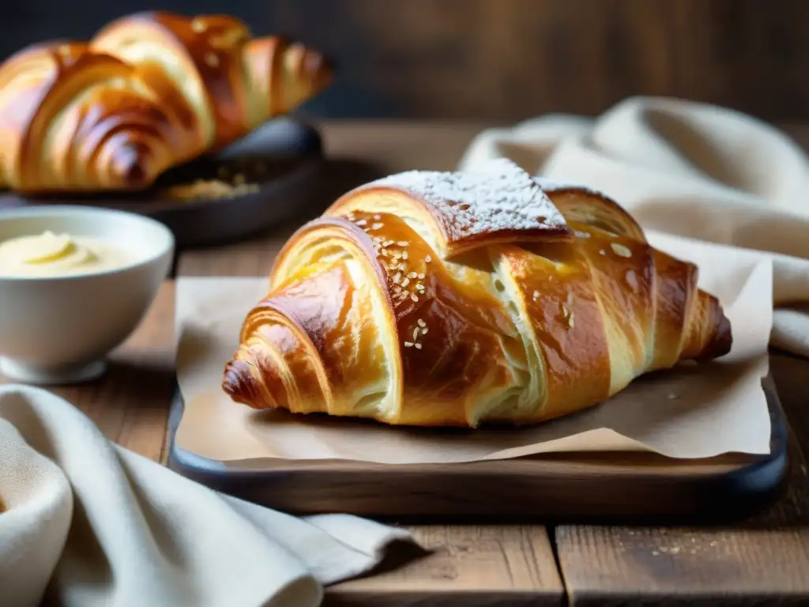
Q: Tell me the distance between the camera and the parchment paper.
A: The camera is 560mm from the parchment paper.
Q: Depth comparison between the surface at [393, 397] and the surface at [6, 181]: which is farther?
A: The more distant is the surface at [6, 181].
Q: How much distance separates the camera from the surface at [473, 439]?
A: The camera is 548mm from the surface at [473, 439].
